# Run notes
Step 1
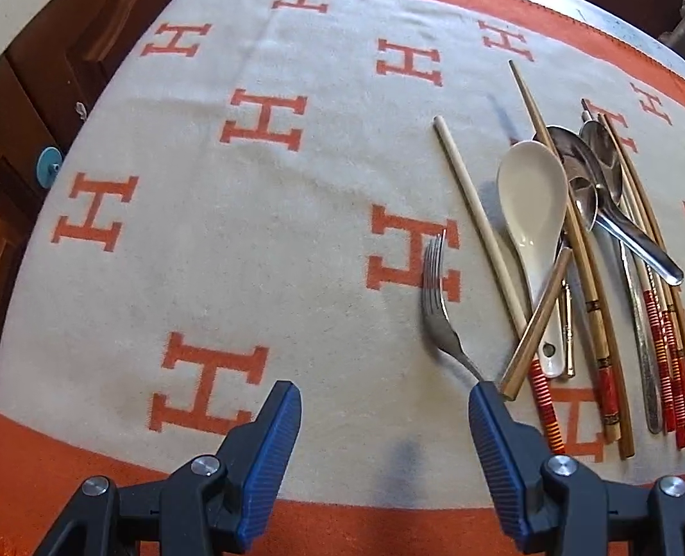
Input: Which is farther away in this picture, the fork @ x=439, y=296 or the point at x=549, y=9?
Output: point at x=549, y=9
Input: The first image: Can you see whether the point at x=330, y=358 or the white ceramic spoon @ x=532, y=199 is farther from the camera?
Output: white ceramic spoon @ x=532, y=199
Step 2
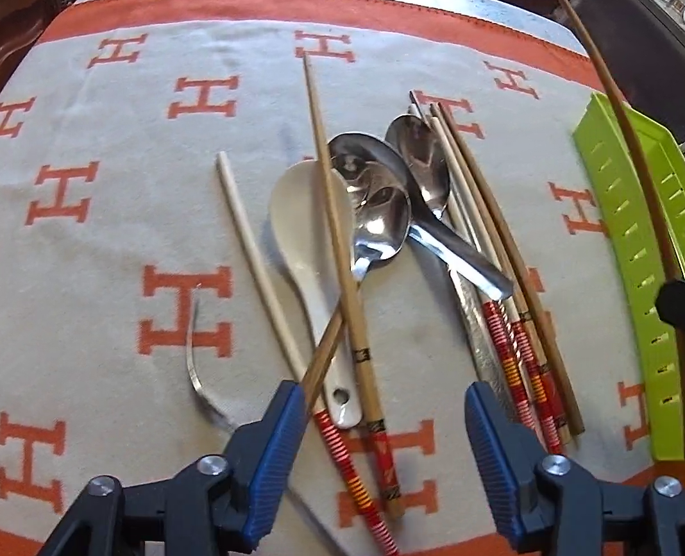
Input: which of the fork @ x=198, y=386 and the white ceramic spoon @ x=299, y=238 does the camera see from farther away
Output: white ceramic spoon
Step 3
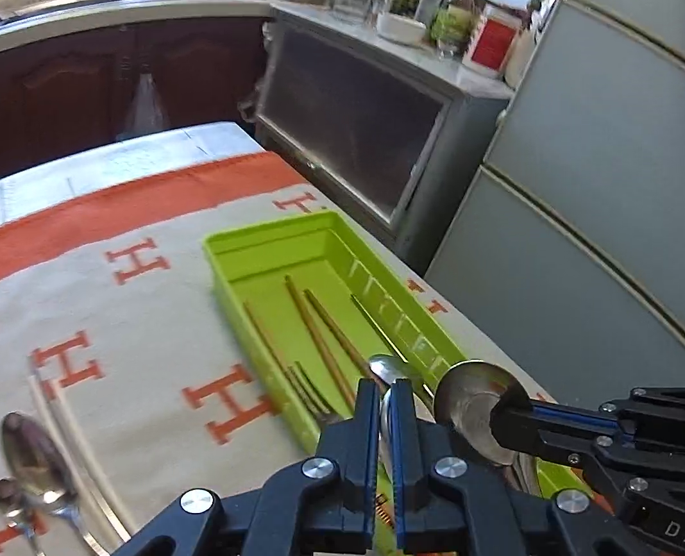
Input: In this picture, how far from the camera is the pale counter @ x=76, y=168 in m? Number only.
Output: 0.37
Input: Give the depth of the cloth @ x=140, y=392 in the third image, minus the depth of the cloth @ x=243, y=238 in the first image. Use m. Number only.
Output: 0.04
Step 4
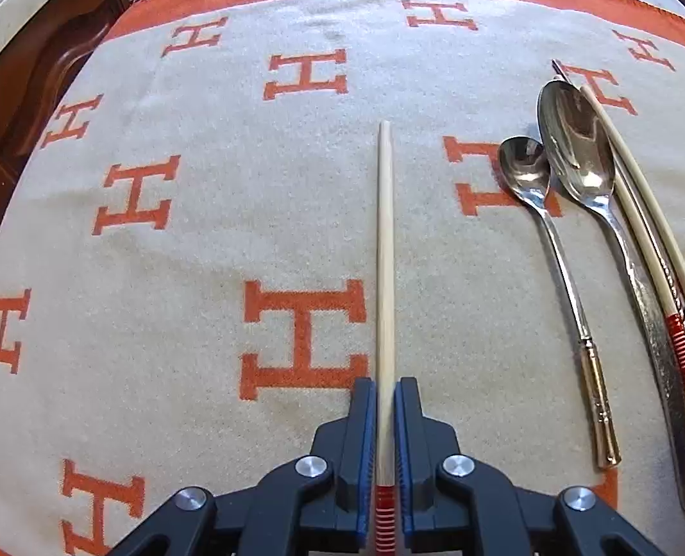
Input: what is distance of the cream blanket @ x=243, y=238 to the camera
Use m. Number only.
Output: 0.16
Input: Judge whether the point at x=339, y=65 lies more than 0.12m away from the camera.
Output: Yep.
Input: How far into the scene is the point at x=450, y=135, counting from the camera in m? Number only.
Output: 0.17
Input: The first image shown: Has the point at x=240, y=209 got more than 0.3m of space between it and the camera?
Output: Nope.
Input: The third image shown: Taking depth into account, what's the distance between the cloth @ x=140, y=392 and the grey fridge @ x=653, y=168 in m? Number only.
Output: 0.63
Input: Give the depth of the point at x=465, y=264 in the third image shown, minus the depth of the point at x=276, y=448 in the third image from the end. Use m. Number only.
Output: 0.64
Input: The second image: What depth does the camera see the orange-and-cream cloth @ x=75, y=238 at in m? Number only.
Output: 0.18
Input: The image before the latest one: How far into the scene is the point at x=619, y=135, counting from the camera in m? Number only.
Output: 0.43
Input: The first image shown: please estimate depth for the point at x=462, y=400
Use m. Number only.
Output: 0.16
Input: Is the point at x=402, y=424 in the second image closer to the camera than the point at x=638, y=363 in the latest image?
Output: Nope.
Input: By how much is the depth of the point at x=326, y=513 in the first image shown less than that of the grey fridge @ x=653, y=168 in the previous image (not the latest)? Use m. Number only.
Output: 0.27
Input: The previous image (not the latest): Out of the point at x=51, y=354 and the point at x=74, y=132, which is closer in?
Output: point at x=51, y=354
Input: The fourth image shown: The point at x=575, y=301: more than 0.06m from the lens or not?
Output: Yep.
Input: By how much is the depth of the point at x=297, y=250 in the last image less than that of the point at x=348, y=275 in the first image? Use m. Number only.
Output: 0.03
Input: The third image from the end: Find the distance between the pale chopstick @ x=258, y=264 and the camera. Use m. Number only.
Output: 0.19
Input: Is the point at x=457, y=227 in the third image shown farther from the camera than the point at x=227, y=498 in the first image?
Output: Yep.
